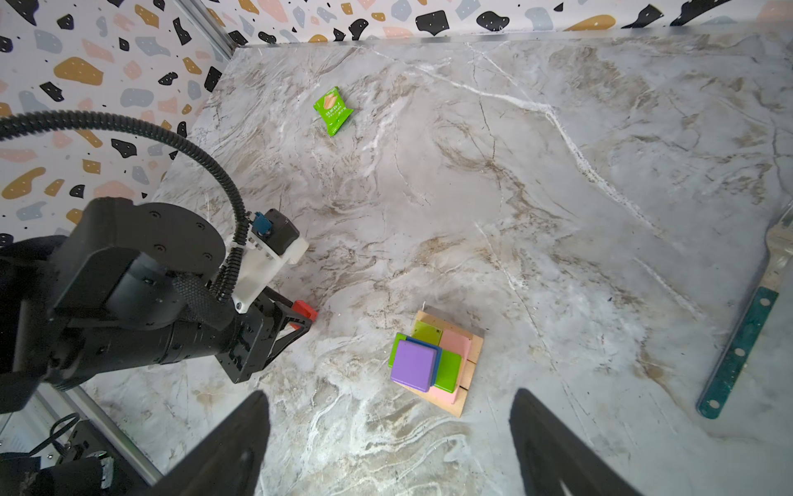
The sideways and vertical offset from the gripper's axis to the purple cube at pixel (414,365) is 2.0 centimeters to the right and 8.6 centimeters down.
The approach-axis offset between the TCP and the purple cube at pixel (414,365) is 9.0 centimeters.
